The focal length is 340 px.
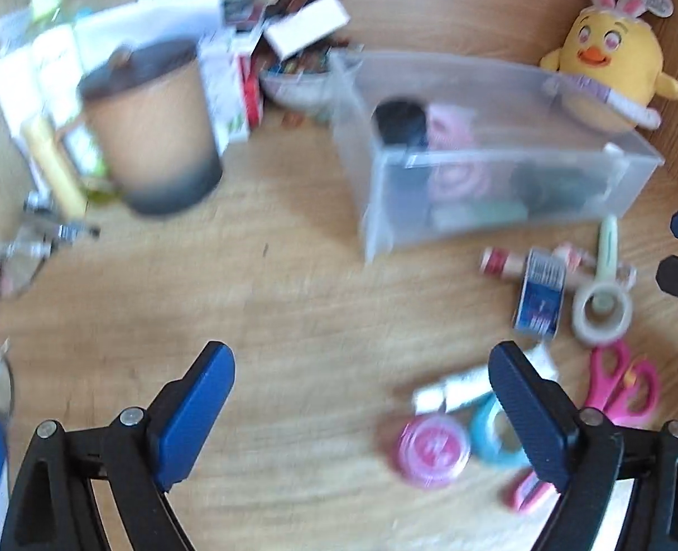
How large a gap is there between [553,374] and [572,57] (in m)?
0.396

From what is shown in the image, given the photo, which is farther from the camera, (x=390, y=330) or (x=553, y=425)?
(x=390, y=330)

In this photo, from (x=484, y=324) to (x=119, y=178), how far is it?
0.257 metres

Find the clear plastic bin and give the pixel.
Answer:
(635,159)

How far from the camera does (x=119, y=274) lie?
0.204 m

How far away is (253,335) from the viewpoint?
0.182 m

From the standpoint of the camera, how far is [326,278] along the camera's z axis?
0.204 m

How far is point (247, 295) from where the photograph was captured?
7.74 inches

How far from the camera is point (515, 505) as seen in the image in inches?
4.63

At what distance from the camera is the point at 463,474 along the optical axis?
13.5 cm

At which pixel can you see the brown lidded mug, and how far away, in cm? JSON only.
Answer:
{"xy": [153, 126], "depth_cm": 17.5}

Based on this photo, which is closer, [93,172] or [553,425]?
[553,425]

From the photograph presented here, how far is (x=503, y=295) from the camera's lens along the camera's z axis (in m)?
0.194

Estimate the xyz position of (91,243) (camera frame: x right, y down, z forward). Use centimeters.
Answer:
(-19.8, -2.2, 22.0)

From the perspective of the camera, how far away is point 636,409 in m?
0.138

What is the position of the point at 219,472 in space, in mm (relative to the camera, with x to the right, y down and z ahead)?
(-58, 94, 137)

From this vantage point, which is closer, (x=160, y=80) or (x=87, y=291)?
(x=160, y=80)

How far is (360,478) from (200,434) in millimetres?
86

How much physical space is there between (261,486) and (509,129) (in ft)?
1.244
